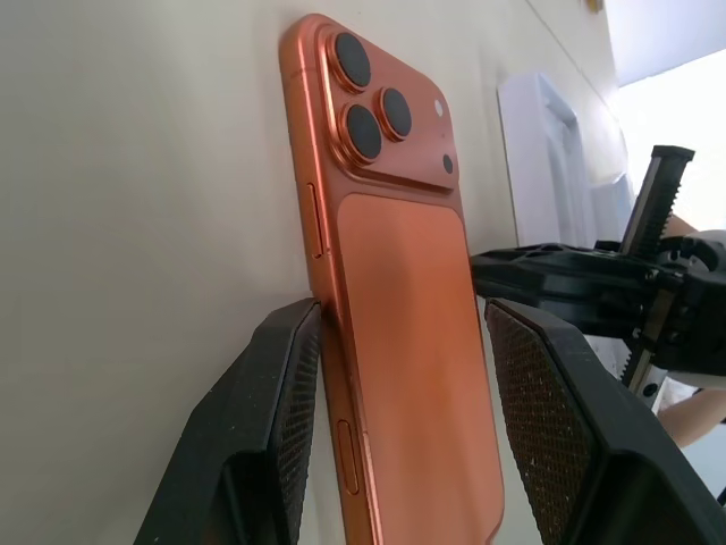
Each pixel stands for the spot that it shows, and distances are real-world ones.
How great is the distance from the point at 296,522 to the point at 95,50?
0.090 m

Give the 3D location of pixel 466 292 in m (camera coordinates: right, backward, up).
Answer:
(0.036, -0.154, -0.006)

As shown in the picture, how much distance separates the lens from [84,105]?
76 millimetres

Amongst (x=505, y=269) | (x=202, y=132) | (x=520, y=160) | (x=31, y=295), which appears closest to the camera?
(x=31, y=295)

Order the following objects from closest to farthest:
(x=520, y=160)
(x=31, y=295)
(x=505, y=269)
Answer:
(x=31, y=295) → (x=505, y=269) → (x=520, y=160)

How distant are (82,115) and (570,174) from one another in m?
0.312

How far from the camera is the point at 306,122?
4.16 inches

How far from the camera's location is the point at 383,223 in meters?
0.125

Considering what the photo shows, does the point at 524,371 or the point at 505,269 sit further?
the point at 505,269

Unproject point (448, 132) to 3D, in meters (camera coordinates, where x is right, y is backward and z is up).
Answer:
(0.032, -0.170, 0.054)

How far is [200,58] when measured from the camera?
0.094 meters

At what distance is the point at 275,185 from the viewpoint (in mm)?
105

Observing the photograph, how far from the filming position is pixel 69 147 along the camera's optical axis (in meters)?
0.073

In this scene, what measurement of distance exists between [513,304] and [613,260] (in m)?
0.088

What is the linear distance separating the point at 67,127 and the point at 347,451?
8.7 cm

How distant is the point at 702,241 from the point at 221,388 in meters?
0.189

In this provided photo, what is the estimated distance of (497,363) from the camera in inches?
4.16

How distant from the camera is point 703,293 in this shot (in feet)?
0.507

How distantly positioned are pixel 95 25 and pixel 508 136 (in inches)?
8.32

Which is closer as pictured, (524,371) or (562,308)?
(524,371)

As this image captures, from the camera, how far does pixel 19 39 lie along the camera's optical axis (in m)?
0.070

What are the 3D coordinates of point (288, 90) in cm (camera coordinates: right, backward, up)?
(-1.9, -11.0, 4.6)

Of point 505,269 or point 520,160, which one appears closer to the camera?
point 505,269
